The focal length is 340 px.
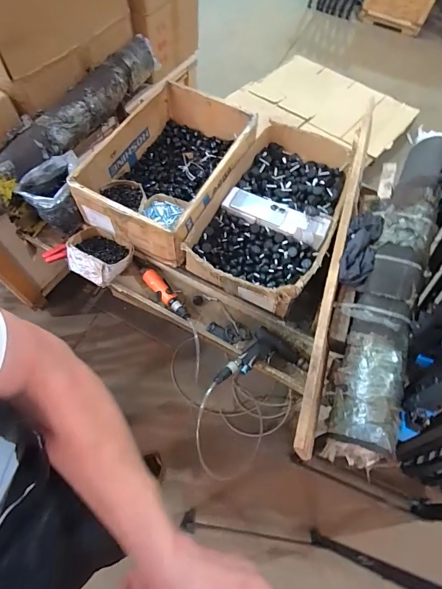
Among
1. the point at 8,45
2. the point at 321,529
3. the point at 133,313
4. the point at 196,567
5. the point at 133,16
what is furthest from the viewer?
the point at 133,313

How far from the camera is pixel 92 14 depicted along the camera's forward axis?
966 mm

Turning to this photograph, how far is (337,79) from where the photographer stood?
7.780 ft

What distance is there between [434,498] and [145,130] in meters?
1.666

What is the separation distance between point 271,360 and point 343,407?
0.839ft

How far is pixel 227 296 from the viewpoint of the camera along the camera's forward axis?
954 mm

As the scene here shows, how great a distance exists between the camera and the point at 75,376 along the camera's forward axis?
37.3 centimetres

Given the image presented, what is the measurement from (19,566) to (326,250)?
0.789 meters

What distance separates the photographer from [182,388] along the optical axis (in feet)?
4.860

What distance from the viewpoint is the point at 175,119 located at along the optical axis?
115.2 centimetres

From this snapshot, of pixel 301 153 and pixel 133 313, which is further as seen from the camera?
pixel 133 313

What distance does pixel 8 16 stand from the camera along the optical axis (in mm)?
794

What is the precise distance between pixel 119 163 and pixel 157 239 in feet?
1.151

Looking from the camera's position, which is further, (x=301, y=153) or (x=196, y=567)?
(x=301, y=153)

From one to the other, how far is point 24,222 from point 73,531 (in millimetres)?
903

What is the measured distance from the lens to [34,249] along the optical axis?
1032 mm

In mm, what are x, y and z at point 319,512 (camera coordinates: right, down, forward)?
(359, 798, 1356)

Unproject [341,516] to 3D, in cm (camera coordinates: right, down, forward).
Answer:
(43.5, 80.1, 134.4)

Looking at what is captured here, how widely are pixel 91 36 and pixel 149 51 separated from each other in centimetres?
23.2

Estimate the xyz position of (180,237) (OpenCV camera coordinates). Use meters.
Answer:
(-0.105, -0.147, 0.851)

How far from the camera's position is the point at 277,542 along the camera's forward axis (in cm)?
130.1

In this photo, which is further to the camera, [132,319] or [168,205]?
[132,319]

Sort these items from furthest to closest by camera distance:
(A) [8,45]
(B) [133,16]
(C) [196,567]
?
1. (B) [133,16]
2. (A) [8,45]
3. (C) [196,567]
